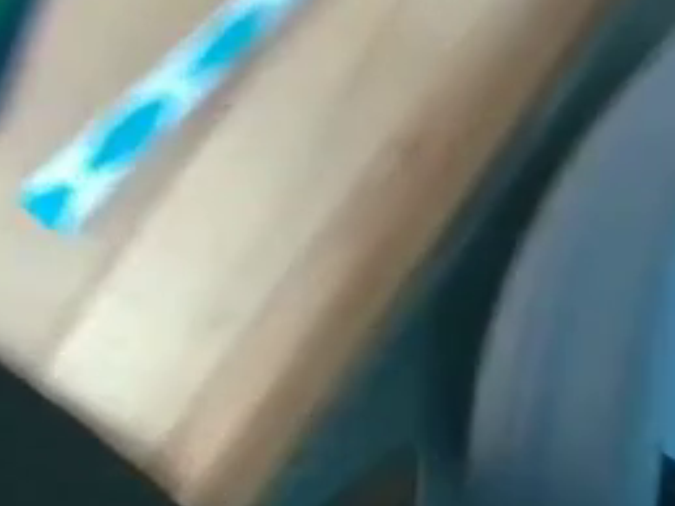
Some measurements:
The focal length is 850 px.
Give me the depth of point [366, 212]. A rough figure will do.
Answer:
27 cm
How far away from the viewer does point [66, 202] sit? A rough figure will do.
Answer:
23 cm
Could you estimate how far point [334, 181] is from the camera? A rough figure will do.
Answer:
26 cm
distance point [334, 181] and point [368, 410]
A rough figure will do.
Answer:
8 cm
